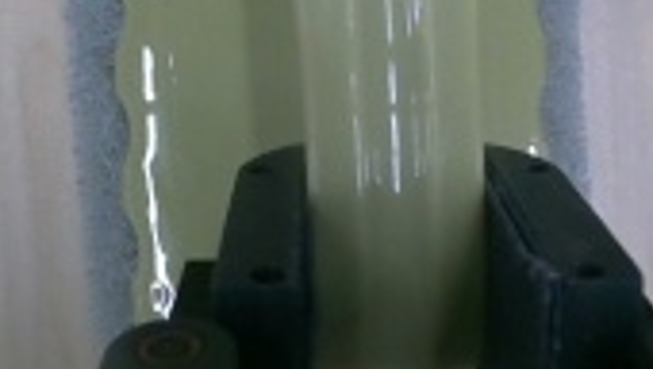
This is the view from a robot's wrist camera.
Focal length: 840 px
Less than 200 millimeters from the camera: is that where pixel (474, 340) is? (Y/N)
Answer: Y
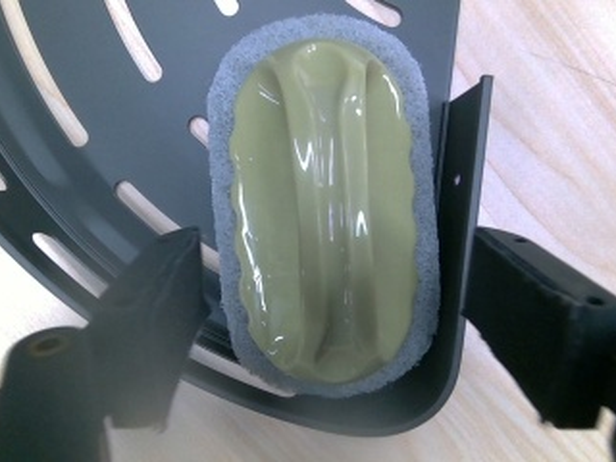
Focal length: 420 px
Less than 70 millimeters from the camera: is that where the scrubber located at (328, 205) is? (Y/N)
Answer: N
